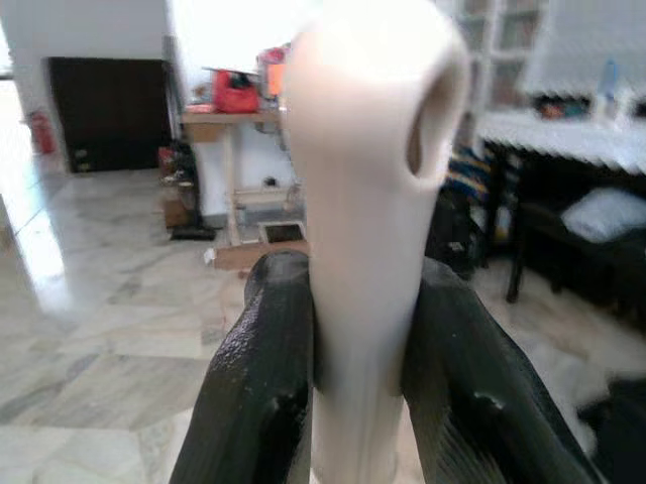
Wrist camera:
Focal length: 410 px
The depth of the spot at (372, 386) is 0.08 m.
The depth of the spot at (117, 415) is 1.11 m.
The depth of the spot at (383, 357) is 0.08 m.
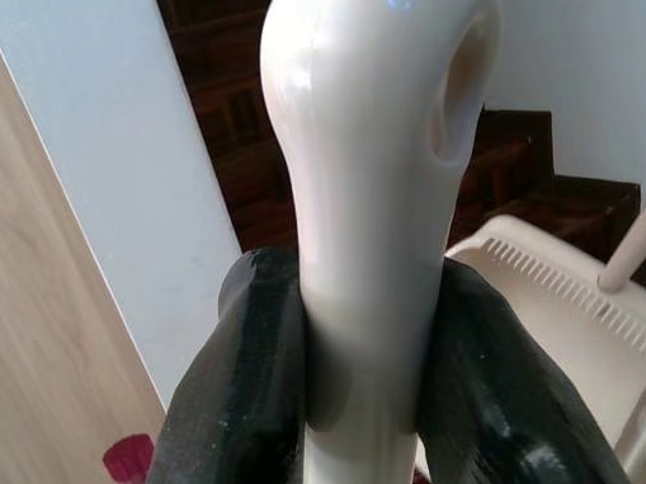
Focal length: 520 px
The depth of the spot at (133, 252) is 0.55 m.
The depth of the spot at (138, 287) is 0.57 m.
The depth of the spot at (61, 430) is 1.01 m.
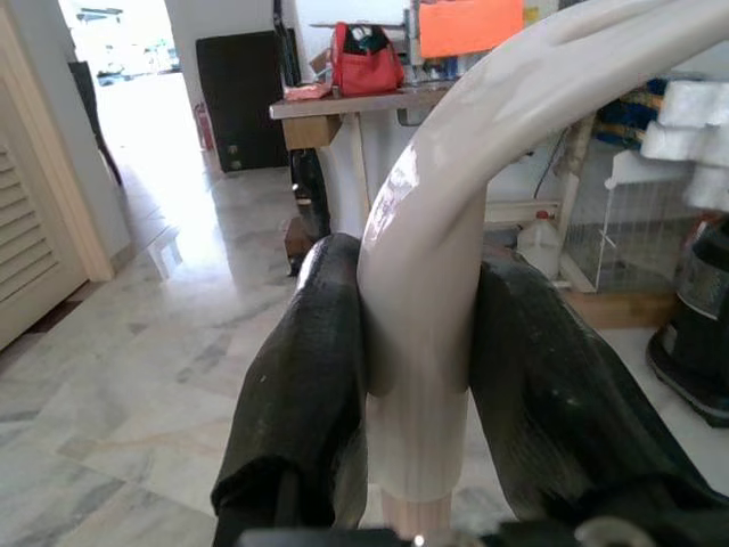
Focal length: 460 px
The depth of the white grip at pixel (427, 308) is 0.07 m.
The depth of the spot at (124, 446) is 1.10 m.
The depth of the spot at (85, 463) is 1.07 m.
